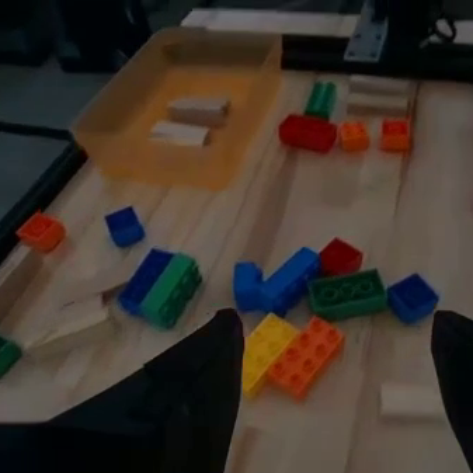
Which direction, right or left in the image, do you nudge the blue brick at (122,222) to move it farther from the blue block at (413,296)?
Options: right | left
left
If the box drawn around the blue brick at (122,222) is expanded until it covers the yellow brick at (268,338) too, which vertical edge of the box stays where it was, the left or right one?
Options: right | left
left
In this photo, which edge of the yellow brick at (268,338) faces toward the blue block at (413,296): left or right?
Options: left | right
right
